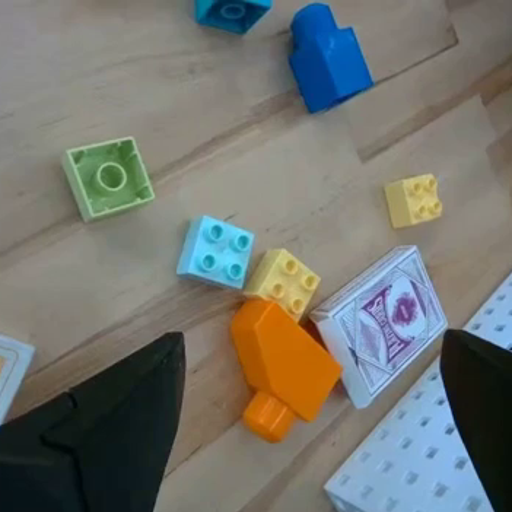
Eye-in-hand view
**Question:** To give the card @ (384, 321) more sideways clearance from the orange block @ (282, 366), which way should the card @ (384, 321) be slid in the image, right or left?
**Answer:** Right.

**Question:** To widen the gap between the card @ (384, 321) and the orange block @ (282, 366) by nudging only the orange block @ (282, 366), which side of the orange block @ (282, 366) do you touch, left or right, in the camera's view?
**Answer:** Right.

